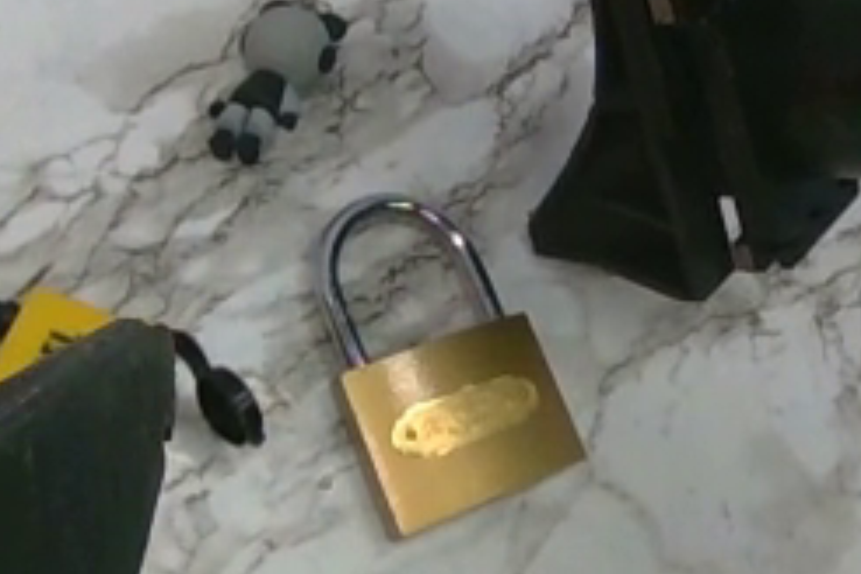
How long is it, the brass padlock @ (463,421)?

Based on the photo, the length of the brass padlock @ (463,421) is estimated at 10 centimeters.

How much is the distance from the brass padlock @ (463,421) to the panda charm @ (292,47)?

The Euclidean distance from the brass padlock @ (463,421) to the panda charm @ (292,47) measures 13 centimeters.

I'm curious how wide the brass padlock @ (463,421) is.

The real-world width of the brass padlock @ (463,421) is close to 6 centimeters.

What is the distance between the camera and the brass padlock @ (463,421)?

In camera coordinates, the brass padlock @ (463,421) has a depth of 40 centimeters.

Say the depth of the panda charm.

From the viewpoint of this photo, the panda charm is 42 centimeters away.

